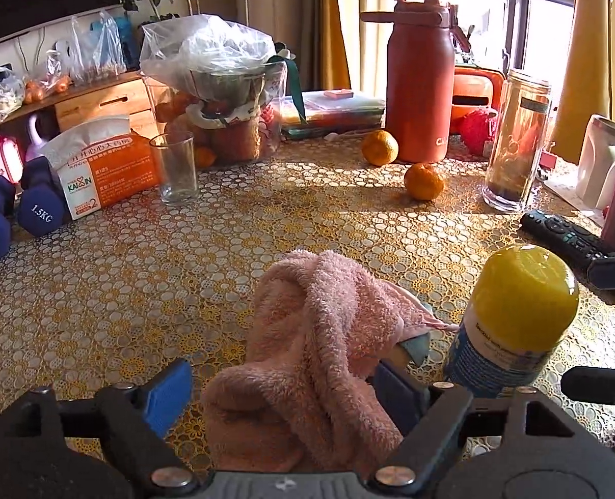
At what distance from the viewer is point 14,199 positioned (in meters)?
0.430

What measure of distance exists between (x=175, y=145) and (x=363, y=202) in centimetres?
22.7

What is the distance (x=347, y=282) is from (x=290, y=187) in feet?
0.900

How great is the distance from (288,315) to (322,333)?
0.036 metres

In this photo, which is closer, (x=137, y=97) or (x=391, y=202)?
(x=391, y=202)

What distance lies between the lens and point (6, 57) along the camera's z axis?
46.45 inches

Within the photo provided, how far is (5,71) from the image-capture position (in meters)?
1.111

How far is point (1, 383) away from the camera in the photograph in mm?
218

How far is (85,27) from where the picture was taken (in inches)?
50.69

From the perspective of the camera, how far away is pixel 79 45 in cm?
129.0

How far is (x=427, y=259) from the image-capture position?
1.179ft

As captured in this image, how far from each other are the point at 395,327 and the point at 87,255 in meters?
0.320

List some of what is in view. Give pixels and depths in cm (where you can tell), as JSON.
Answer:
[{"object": "orange tissue box", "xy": [105, 169], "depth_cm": 41.1}, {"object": "pink towel", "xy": [314, 342], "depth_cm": 18.5}, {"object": "tall glass jar", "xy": [517, 139]}, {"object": "container", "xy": [517, 322], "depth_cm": 16.5}, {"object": "remote", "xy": [563, 235], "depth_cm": 37.4}, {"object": "drinking glass", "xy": [179, 167]}]

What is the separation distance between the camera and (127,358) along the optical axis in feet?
0.834

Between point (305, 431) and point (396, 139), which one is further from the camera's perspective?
point (396, 139)

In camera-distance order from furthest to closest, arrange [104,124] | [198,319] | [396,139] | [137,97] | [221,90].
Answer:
[137,97]
[396,139]
[221,90]
[104,124]
[198,319]

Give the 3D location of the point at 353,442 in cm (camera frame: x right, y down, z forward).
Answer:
(2.3, 9.0, 16.1)

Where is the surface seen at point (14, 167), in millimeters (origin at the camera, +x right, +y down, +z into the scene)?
(-1226, -375, 1233)
